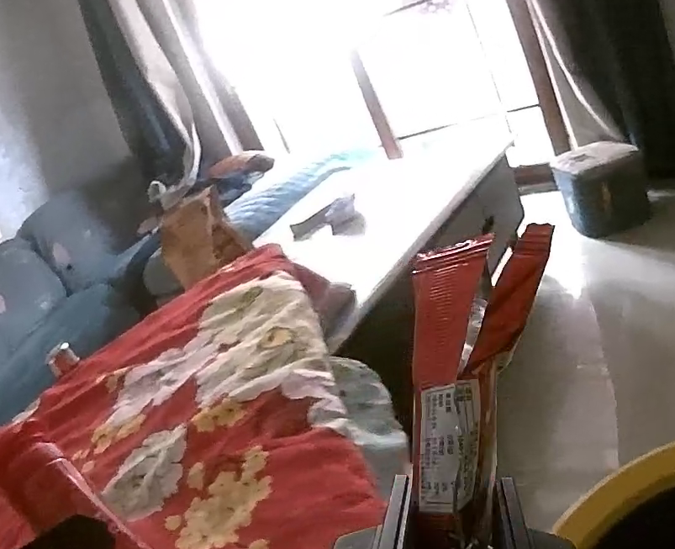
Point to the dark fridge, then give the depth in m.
I don't see any dark fridge in this image.
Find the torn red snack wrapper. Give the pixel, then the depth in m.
column 462, row 404, 0.10m
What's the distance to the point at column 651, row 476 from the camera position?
It's roughly 0.25m from the lens.
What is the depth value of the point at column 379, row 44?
Depth: 2.27m.
